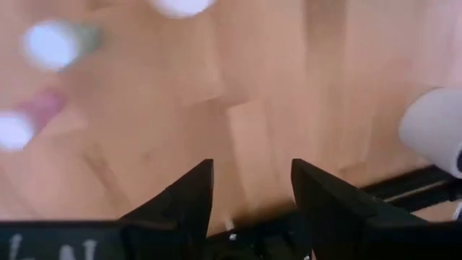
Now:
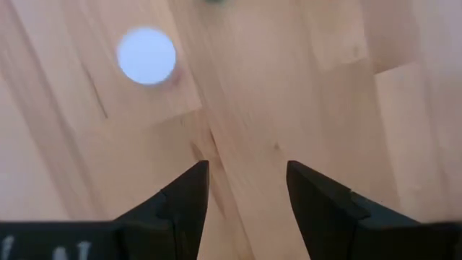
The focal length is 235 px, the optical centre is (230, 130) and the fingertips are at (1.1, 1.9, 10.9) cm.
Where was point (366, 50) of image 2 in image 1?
[222, 88]
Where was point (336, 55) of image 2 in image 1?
[196, 91]
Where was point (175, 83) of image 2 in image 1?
[58, 110]
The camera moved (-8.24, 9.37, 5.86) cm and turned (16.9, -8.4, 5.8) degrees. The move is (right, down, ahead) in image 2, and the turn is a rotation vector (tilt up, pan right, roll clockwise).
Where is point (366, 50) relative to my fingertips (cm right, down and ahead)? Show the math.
Match in image 1: (222, 88)
Lens distortion: small
Corrected for the turn = (222, 88) rotated by (-16.9, 8.4, -5.8) degrees = (256, 157)
Disparity in x = 256 - 366 = -110 px
Pixels from centre = 256 - 230 = 26 px
Depth = (focal length × move right - pixels from centre × move ahead) / disparity = (235 × (-8.24) - 26 × 5.86) / (-110) = (-1936.4 - 152.36) / (-110) = -2088.76 / (-110) = 19.0 cm
Right of the camera ≈ 11.1 cm
Down from the camera ≈ -6.6 cm
Offset = (right, down, depth) - fingertips = (11.1, -6.6, 19.0) - (1.1, 1.9, 10.9) = (10.0, -8.5, 8.1) cm
Would closing now pinch that exact spot? no
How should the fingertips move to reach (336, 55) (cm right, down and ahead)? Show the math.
Match in image 1: (196, 91)
Lens distortion: small
Corrected for the turn = (196, 91) rotated by (-16.9, 8.4, -5.8) degrees = (231, 163)
Disparity in y = 163 - 55 = 108 px
Pixels from centre = 163 - 130 = 33 px
Depth = (focal length × move down - pixels from centre × move ahead) / disparity = (235 × 9.37 - 33 × 5.86) / 108 = (2201.95 - 193.38) / 108 = 2008.57 / 108 = 18.6 cm
Right of the camera = (x - centre x) × depth / focal length = (336 - 230) × 18.6 / 235 = 8.4 cm
Down from the camera = (y - centre y) × depth / focal length = (55 - 130) × 18.6 / 235 = -5.9 cm
Offset = (right, down, depth) - fingertips = (8.4, -5.9, 18.6) - (1.1, 1.9, 10.9) = (7.3, -7.8, 7.7) cm
Would closing now pinch that exact spot? no
